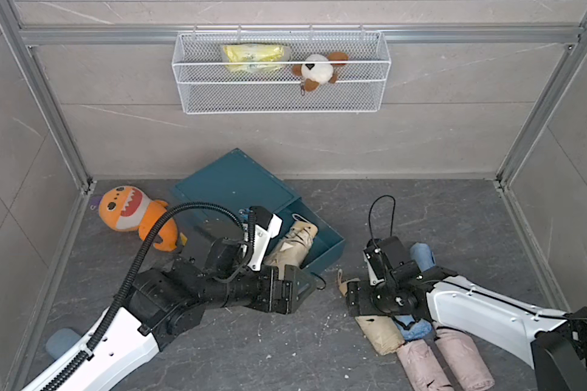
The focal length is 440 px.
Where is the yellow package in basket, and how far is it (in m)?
(238, 56), 0.854 m
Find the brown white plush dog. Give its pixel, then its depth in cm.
(317, 69), 87.0 cm
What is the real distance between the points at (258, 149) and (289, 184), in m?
0.132
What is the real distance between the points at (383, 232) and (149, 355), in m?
0.772
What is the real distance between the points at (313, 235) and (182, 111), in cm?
39.1
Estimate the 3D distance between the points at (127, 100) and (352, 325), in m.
0.750
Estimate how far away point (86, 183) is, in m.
1.250
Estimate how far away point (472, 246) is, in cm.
108.7
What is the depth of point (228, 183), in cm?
91.2
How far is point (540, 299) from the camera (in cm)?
99.8
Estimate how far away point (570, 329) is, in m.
0.499
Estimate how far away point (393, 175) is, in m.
1.258
